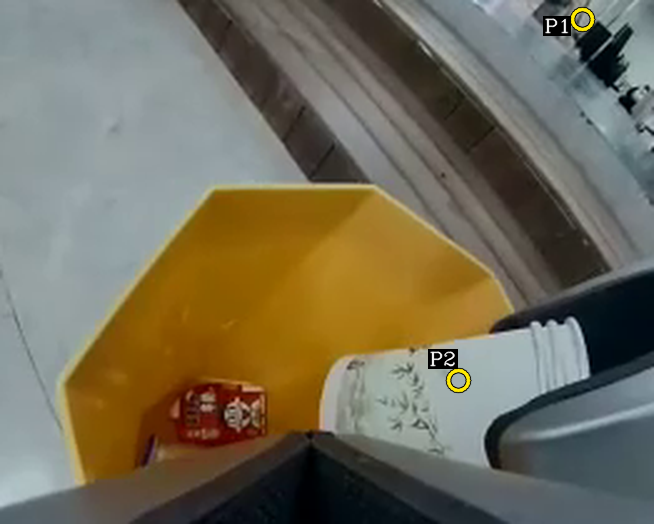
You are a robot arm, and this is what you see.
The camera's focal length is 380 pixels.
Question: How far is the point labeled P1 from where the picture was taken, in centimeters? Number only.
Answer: 485.9

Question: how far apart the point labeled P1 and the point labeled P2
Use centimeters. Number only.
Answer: 745.5

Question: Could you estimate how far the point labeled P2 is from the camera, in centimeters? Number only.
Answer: 13.5

